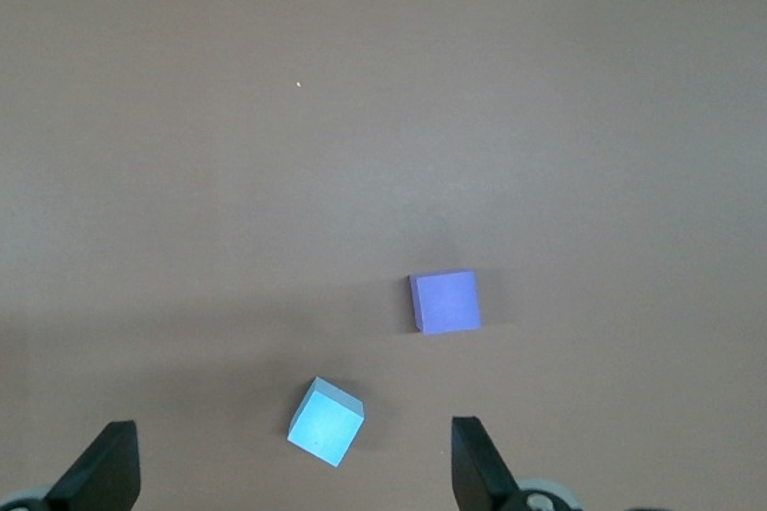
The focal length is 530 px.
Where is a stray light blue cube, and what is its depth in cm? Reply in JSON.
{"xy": [329, 418], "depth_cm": 54.9}
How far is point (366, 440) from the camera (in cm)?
60.6
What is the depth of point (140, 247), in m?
0.612
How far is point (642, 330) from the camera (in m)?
0.601
